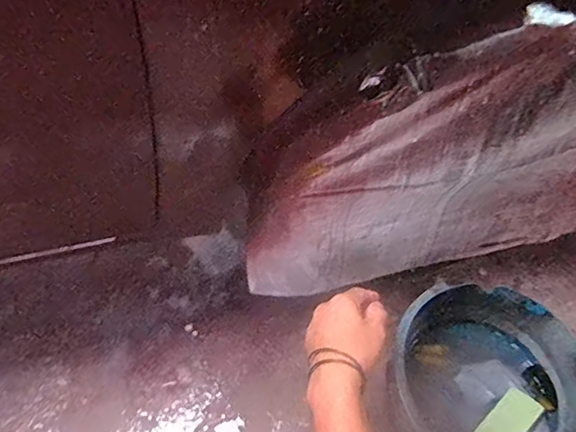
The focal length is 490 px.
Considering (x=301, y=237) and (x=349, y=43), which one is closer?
(x=349, y=43)

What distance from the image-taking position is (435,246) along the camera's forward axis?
84.5 centimetres

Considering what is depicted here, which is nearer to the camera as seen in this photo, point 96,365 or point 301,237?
point 301,237

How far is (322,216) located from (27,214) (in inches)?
24.96

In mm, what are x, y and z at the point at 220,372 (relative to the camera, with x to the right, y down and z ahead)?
(-121, 281, 868)

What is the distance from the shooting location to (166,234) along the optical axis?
1028 mm

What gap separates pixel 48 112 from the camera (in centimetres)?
94.2

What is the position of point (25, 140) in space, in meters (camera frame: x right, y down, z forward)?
(-0.516, -0.149, 0.940)

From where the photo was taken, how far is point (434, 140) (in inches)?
24.02

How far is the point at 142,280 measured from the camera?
97.4cm

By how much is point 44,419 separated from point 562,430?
0.80 meters

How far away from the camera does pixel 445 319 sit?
76.8 cm

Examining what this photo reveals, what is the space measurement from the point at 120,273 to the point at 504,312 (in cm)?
69.9

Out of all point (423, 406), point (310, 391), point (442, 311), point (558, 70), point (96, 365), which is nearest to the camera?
point (310, 391)

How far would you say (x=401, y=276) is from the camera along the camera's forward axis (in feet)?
3.17

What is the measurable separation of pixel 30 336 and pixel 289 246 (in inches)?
21.10

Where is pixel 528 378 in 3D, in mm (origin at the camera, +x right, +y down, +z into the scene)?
(351, 238, 723)

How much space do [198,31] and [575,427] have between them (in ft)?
2.20

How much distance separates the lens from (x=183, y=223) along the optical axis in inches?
29.34

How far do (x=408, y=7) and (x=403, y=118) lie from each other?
117 millimetres

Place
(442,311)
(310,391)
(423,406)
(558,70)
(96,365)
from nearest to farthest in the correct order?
(310,391) → (558,70) → (423,406) → (442,311) → (96,365)

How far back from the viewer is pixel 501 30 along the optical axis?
20.41 inches

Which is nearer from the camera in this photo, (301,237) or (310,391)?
(310,391)
